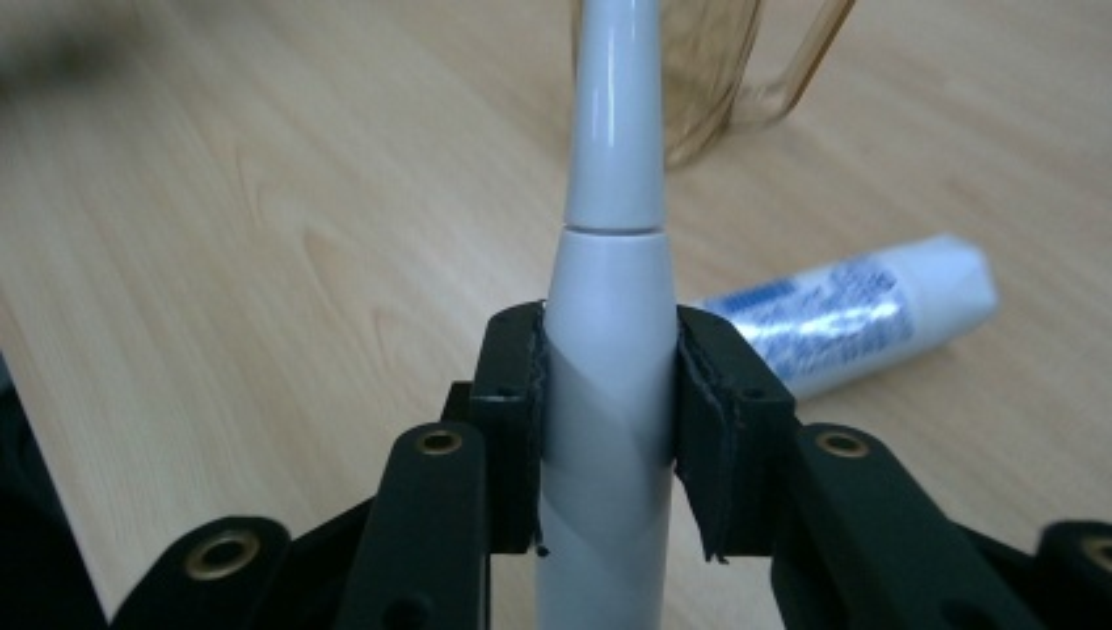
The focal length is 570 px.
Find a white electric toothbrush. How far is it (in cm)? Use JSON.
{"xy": [612, 295], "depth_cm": 8.7}
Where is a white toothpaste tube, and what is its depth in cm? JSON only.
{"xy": [848, 318], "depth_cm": 18.5}
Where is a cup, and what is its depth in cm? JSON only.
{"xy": [693, 122], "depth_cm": 24.5}
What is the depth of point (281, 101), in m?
0.297
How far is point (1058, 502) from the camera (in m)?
0.188
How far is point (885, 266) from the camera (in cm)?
19.0
